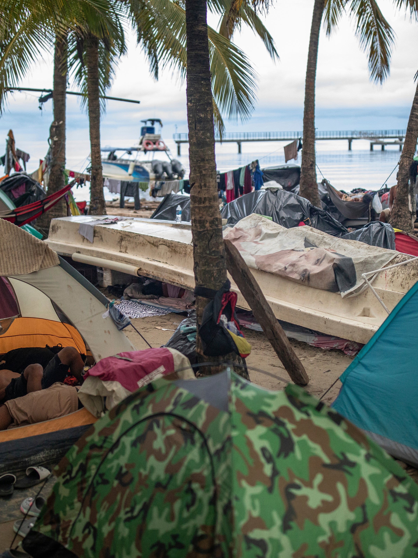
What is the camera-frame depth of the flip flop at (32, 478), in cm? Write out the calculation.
Edge pixels: (14, 486), (49, 470)
True span across the line of sight ≈ 28.4 cm
Span in pixels = sqrt((49 - 14)^2 + (486 - 470)^2) = 38 px
Focal length ≈ 530 px
Depth = focal length * true span / span in pixels = 530 * 28.4 / 38 = 396.1 cm
